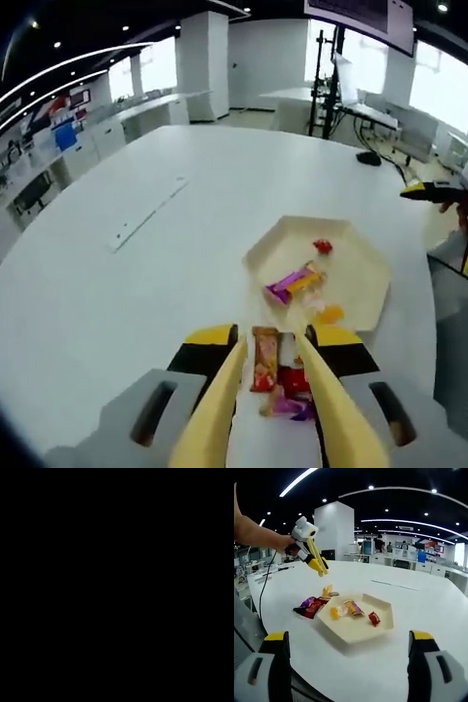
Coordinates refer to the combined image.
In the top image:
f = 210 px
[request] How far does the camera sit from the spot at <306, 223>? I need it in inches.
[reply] 13.0 in
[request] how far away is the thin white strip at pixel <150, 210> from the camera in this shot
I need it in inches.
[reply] 17.3 in
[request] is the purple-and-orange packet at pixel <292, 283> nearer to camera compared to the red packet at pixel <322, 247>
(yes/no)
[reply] yes
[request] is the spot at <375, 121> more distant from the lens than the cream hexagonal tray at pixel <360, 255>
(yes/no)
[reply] yes
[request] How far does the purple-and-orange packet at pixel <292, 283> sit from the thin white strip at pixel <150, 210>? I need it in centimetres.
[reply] 34.5 cm
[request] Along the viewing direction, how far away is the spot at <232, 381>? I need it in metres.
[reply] 0.062 m
